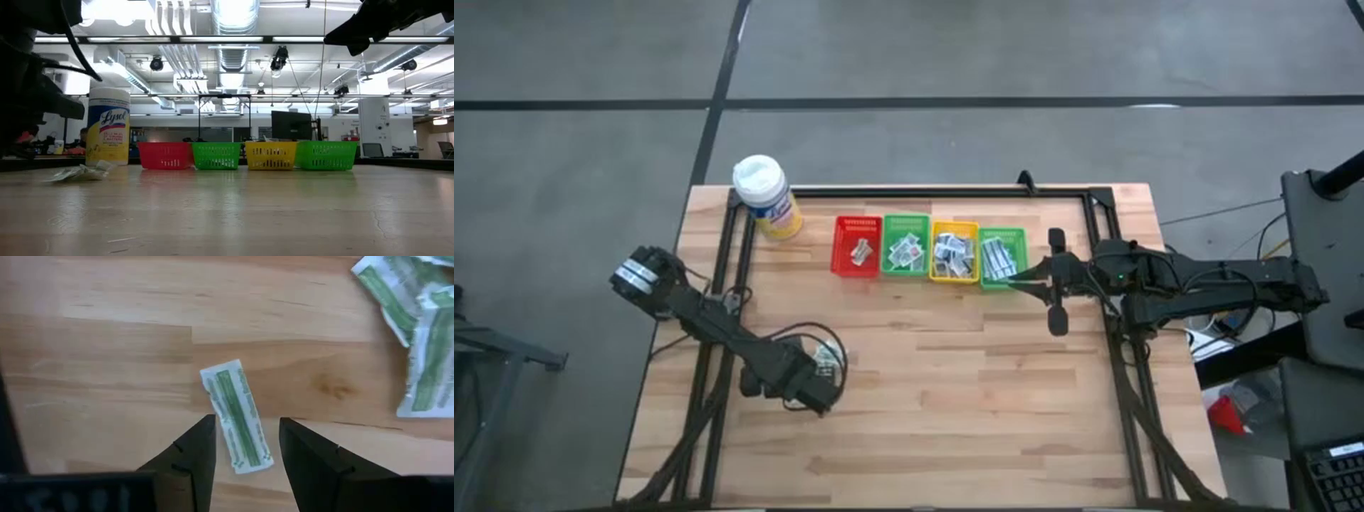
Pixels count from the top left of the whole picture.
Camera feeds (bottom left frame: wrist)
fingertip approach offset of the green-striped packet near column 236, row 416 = 0.008m
